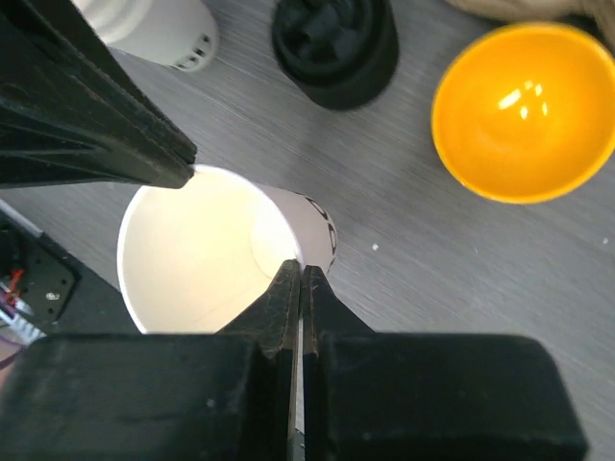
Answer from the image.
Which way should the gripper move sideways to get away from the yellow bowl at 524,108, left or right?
left
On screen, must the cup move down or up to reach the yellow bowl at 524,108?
up
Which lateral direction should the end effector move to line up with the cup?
left
